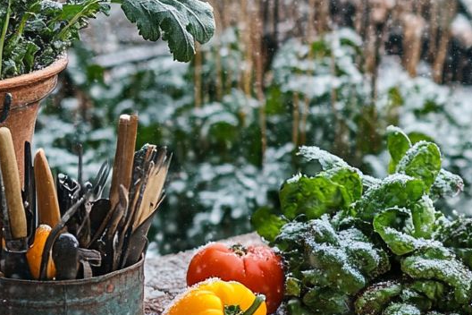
deeper of the pile of leafy greens @ (388, 249) and the garden tool with wooden handle @ (12, 209):
the pile of leafy greens
the garden tool with wooden handle @ (12, 209) to the pile of leafy greens @ (388, 249) straight line:
0.37 metres
